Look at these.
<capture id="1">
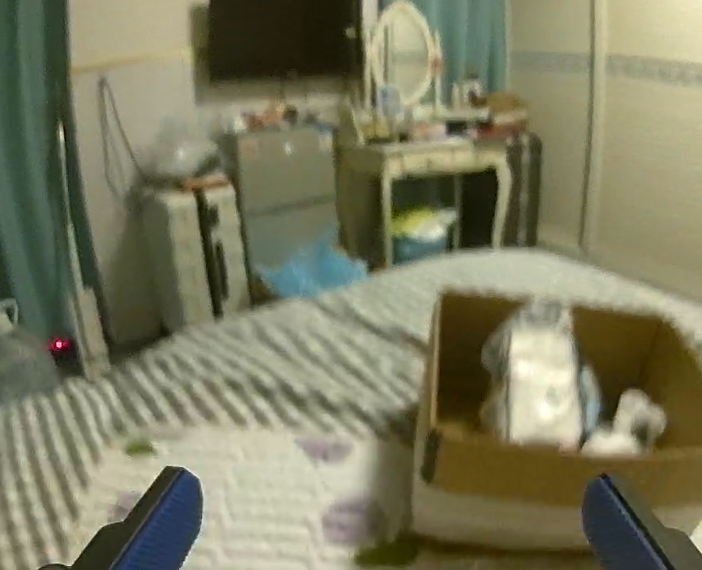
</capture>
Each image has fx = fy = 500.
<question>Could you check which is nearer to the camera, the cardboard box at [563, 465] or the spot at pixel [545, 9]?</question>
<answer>The cardboard box at [563, 465]</answer>
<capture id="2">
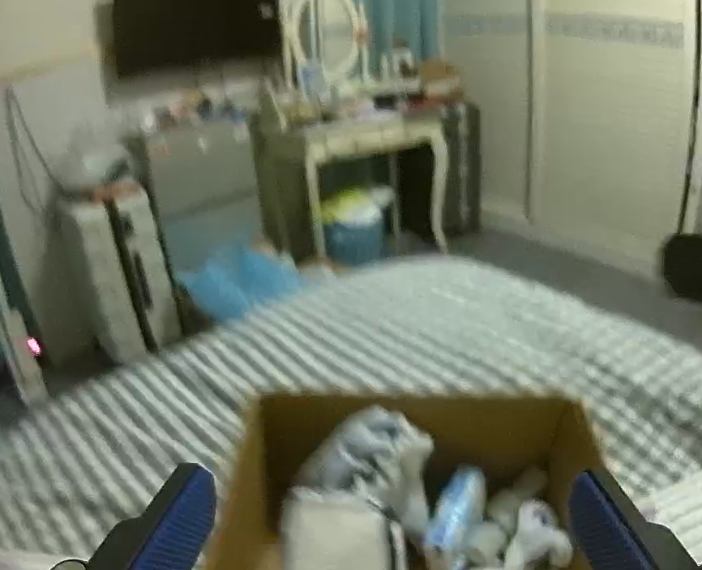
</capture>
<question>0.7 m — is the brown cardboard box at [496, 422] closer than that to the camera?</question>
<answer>Yes</answer>
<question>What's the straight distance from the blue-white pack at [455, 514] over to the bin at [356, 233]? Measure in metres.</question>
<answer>1.81 m</answer>
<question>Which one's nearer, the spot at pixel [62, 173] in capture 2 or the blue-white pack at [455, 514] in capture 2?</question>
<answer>The blue-white pack at [455, 514] in capture 2</answer>
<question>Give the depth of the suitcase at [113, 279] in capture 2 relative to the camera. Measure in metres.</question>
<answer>1.50 m</answer>
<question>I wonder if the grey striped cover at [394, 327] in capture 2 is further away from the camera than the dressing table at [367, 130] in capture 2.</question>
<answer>No</answer>
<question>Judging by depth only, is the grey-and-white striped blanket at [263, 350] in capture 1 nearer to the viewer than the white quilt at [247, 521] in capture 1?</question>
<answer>No</answer>
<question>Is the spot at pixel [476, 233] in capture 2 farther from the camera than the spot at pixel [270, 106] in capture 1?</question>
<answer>Yes</answer>
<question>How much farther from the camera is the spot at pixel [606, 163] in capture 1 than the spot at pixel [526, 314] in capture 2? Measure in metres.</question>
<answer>1.69 m</answer>
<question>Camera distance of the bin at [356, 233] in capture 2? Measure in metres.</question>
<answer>2.06 m</answer>
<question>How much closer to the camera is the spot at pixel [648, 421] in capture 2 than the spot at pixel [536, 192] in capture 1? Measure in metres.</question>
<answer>2.09 m</answer>
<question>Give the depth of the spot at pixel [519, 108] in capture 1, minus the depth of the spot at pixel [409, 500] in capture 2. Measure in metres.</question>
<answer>2.01 m</answer>
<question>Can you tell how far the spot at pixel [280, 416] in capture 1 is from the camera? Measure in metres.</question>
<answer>0.40 m</answer>
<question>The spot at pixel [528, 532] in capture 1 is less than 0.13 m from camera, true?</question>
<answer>No</answer>
